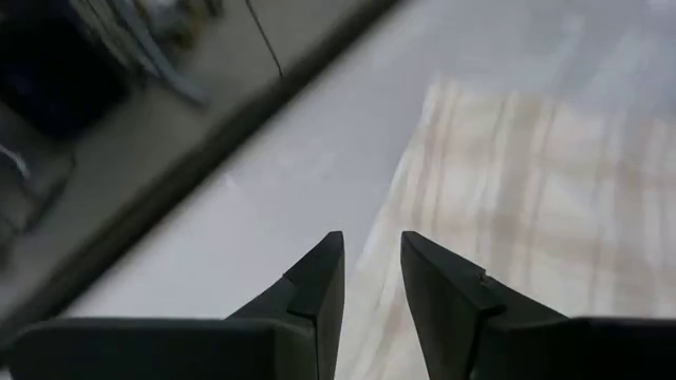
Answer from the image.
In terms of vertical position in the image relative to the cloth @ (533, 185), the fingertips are further down.
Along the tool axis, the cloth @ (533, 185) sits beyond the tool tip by 15.1 centimeters.
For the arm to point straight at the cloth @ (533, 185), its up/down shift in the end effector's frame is 2.7 centimeters down.
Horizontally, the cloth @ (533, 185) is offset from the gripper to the right.
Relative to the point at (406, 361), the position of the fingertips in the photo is higher.
